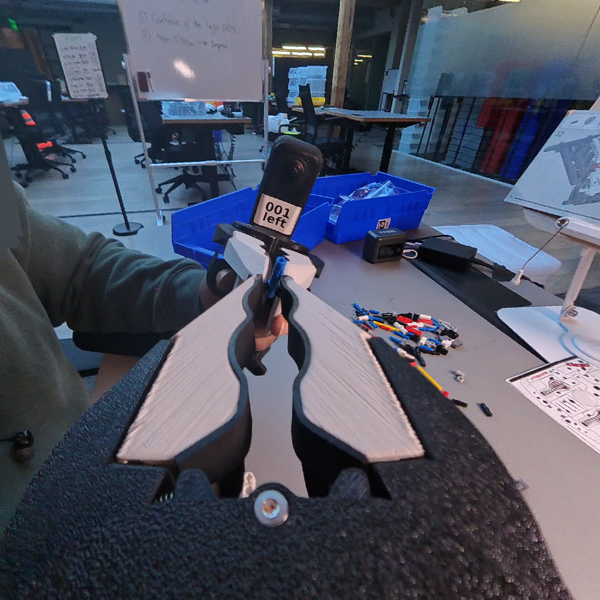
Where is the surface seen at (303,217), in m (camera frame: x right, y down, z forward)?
(0.000, -0.159, 0.608)

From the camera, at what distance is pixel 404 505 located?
5.6 cm

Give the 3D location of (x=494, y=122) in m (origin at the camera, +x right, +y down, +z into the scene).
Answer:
(2.616, -2.431, 4.596)

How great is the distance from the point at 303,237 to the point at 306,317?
0.558m

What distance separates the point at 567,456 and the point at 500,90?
5381 mm

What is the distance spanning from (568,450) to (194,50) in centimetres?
267.2

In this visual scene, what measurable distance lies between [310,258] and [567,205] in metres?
0.384

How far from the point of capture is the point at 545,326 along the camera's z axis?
0.511 m

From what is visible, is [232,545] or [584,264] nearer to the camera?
[232,545]

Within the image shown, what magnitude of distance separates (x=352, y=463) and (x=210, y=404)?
0.035 m

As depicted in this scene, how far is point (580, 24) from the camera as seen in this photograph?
11.403 feet

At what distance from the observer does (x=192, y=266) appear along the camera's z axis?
0.381m

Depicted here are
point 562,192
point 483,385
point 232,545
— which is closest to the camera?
point 232,545

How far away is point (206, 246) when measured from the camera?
664 mm

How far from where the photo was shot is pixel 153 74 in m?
2.013

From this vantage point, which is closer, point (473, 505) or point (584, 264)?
point (473, 505)

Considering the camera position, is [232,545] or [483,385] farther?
[483,385]

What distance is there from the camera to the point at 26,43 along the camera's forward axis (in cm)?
449.6

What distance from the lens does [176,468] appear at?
5.9 centimetres

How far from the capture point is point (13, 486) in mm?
202

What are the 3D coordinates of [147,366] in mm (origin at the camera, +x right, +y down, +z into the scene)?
(-43, 19, 81)

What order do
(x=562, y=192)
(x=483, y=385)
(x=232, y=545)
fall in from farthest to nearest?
(x=562, y=192), (x=483, y=385), (x=232, y=545)

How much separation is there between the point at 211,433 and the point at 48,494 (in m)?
0.031
